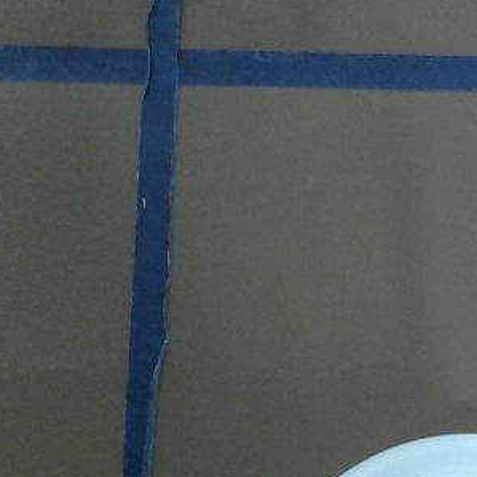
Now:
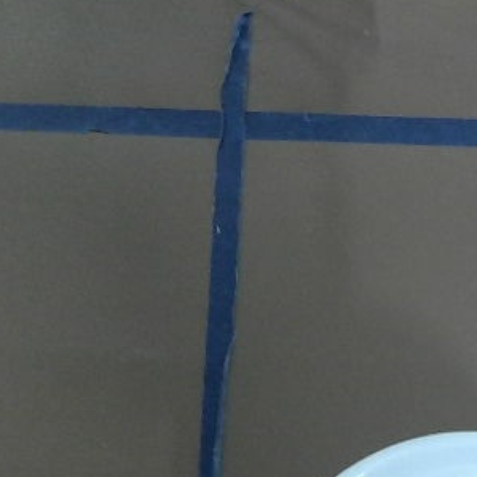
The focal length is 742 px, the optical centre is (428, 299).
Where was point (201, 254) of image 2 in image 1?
[123, 234]
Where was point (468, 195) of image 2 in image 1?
[467, 153]
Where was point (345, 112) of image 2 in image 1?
[308, 48]
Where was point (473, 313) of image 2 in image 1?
[476, 305]
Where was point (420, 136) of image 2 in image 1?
[405, 78]
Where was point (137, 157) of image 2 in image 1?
[39, 109]
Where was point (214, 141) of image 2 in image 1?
[138, 88]
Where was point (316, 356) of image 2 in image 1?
[274, 364]
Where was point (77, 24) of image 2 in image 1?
out of view
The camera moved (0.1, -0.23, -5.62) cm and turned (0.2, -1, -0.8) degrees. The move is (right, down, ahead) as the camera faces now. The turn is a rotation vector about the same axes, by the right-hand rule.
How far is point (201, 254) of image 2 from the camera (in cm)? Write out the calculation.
In image 1: (123, 234)
Lens distortion: small
Corrected for the turn = (123, 234) rotated by (-0.2, 1, 0.8) degrees = (139, 233)
Shift in x = 139 - 201 = -62 px
Pixels from centre = 139 - 428 = -289 px
Depth = (focal length * move right - pixels from centre * move ahead) / shift = (742 * 0.1 - (-289) * (-5.62)) / (-62) = (74.2 - 1624.18) / (-62) = -1549.98 / (-62) = 25.0 cm
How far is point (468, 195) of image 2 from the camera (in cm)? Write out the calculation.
In image 1: (467, 153)
Lens distortion: small
Corrected for the turn = (467, 153) rotated by (-0.2, 1, 0.8) degrees = (482, 156)
Shift in y = 156 - 195 = -39 px
Pixels from centre = 156 - 299 = -143 px
Depth = (focal length * move down - pixels from centre * move ahead) / shift = (742 * (-0.23) - (-143) * (-5.62)) / (-39) = (-170.66 - 803.66) / (-39) = -974.32 / (-39) = 25.0 cm
